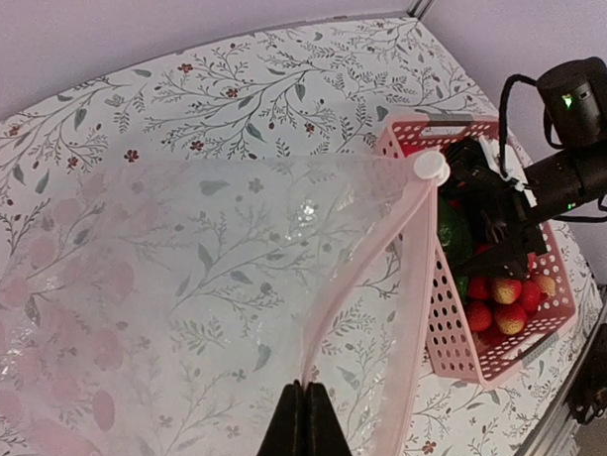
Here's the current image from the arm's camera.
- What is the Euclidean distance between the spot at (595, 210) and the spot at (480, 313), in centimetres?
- 40.8 centimetres
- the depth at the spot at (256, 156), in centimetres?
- 37.0 centimetres
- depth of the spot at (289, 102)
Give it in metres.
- 0.410 metres
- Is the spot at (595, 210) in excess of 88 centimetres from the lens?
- No
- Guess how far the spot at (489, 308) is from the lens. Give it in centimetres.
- 34.0 centimetres
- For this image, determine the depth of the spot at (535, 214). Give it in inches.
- 10.1 inches
